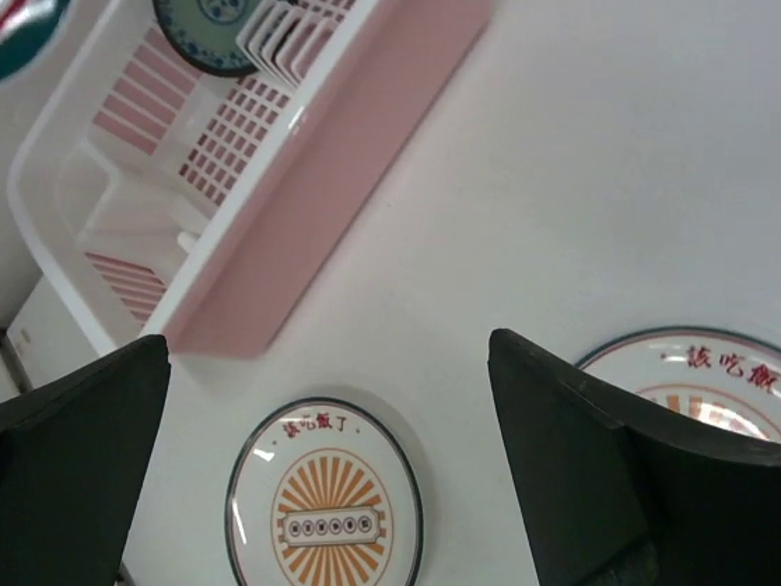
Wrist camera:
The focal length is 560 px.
hand lateral shift for the plate near <324, 505>: Left 0.5 inches.
forward gap from the fingertips along the approach axis to the plate near <324, 505>: 2.2 inches.
